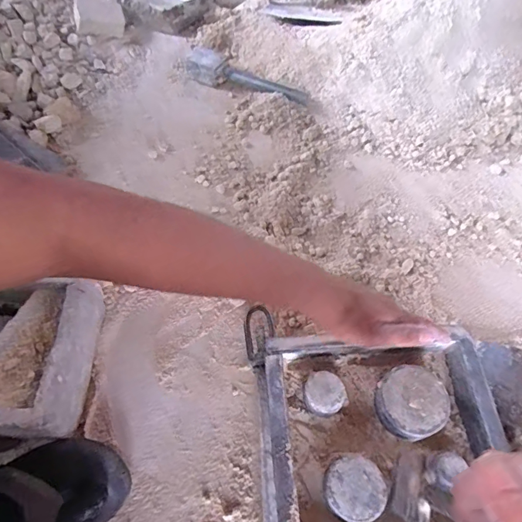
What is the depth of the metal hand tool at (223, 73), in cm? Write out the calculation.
Edges: (189, 53), (305, 106)
True span parallel to the image plane ≈ 24.9 cm
Span in the image = sqrt((305 - 189)^2 + (106 - 53)^2) = 128 px
Focal length ≈ 420 px
Distance from the camera = focal length * true span / span in the image = 420 * 24.9 / 128 = 81.7 cm
